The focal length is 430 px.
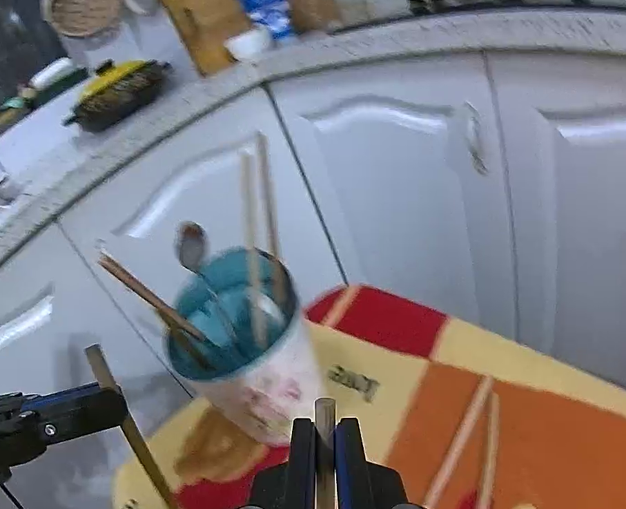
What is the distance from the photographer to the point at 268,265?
1.178 feet

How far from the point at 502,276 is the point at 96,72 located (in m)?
1.04

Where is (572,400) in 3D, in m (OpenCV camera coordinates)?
(0.216, 0.112, 0.289)

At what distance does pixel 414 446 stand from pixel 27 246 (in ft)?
1.96

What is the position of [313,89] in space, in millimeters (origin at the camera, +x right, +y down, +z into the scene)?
(1, -300, 730)

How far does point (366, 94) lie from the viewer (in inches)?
26.01

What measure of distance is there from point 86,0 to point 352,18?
0.76 m

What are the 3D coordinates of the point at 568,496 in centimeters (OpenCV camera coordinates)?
(18.5, 16.4, 22.7)

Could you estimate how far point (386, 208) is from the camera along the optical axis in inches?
31.80

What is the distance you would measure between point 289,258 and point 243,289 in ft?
1.78

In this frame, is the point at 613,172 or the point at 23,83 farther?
the point at 23,83

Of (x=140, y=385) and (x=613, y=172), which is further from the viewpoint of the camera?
(x=140, y=385)

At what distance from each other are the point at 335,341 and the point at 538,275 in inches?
15.81

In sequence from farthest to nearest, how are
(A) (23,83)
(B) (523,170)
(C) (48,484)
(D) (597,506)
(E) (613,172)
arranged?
1. (A) (23,83)
2. (C) (48,484)
3. (B) (523,170)
4. (E) (613,172)
5. (D) (597,506)

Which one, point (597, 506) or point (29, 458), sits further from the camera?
point (597, 506)

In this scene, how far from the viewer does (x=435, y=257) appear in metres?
0.80

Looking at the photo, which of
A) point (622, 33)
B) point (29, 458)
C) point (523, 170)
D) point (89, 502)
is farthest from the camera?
point (89, 502)

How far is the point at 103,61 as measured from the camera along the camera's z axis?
1.05 metres

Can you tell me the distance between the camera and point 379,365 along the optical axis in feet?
1.32

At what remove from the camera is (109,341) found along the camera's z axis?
0.67 m

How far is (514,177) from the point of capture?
0.57m

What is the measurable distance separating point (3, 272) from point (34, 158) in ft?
1.99

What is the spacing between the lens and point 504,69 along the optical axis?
1.557ft
